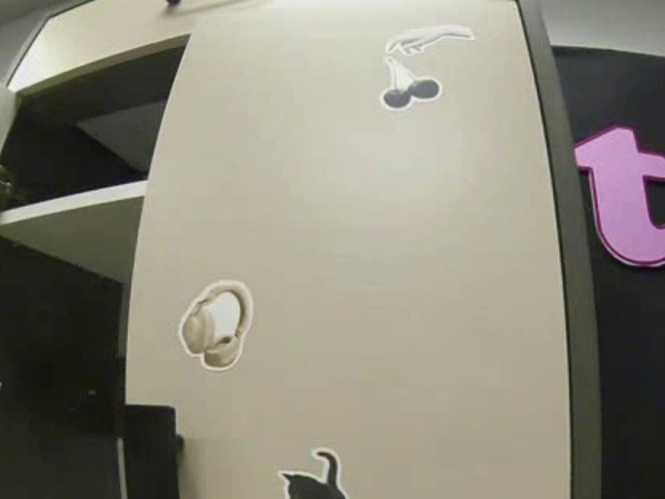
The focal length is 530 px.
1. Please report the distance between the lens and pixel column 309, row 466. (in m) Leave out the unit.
0.231
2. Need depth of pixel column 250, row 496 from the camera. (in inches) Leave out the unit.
9.1
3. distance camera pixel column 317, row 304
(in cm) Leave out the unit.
26.0
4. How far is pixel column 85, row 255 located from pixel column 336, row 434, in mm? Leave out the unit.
384
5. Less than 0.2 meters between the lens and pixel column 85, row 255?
Nope
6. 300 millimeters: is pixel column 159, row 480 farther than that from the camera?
Nope
